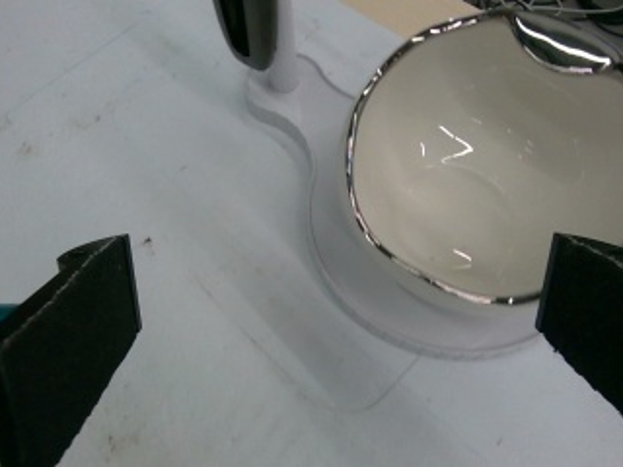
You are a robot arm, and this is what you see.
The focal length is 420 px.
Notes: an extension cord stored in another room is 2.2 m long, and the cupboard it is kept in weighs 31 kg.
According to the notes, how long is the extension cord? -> 2.2 m
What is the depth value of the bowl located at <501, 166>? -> ~24.0cm
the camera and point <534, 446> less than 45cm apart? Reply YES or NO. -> YES
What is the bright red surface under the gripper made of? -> The surface isn't bright red; it's a pale, whitish grey.
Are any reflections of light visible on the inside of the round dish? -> Yes, there are.
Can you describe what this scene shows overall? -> A cream bowl-like dish with a shiny metallic edge sits on a smooth, pale base on a light, slightly marked surface. A white post with a dark grey and black piece stands near the top, and two black gripper fingers reach in from the sides. There are some cables in the upper right corner.
